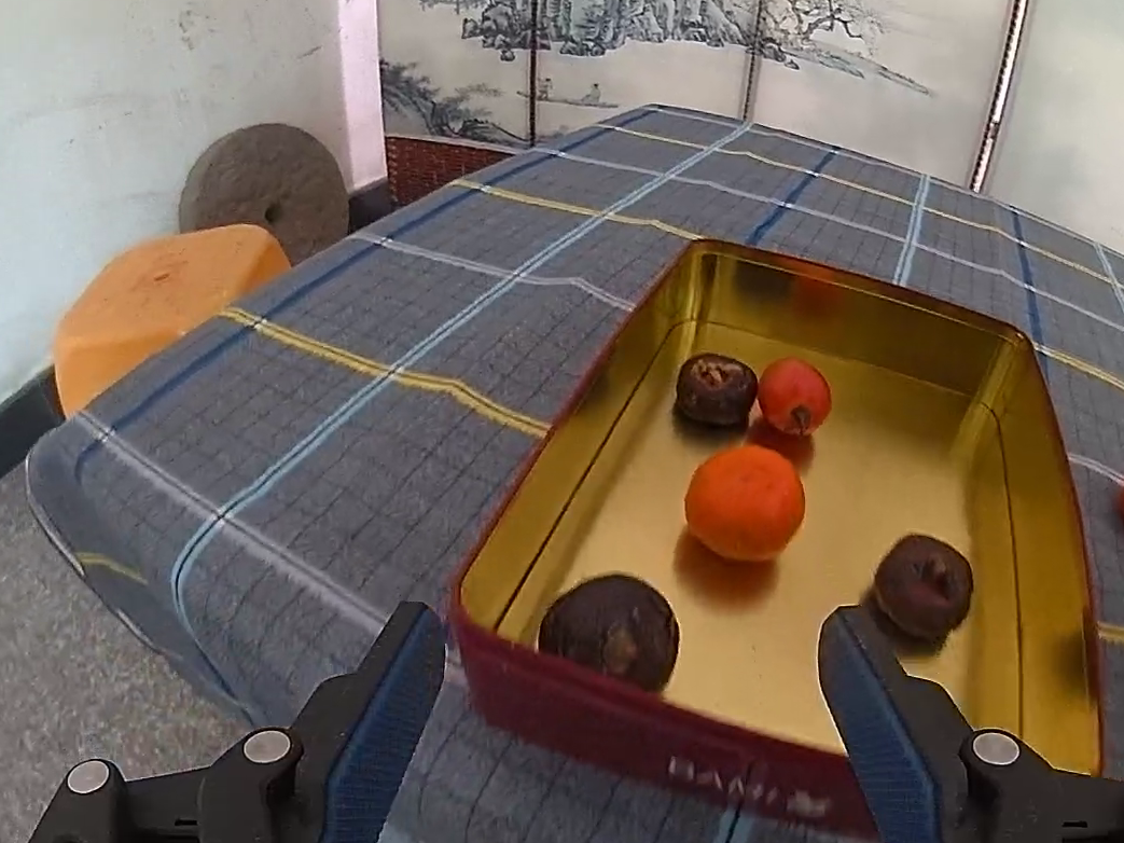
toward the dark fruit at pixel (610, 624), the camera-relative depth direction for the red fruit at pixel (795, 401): closer
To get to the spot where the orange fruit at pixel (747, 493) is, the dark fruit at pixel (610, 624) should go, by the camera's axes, 43 millimetres right, 32 millimetres up and 38 millimetres forward.
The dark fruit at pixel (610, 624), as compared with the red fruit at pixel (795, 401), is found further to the left in the image.
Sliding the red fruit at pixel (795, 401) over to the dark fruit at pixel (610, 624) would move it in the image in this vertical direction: down.
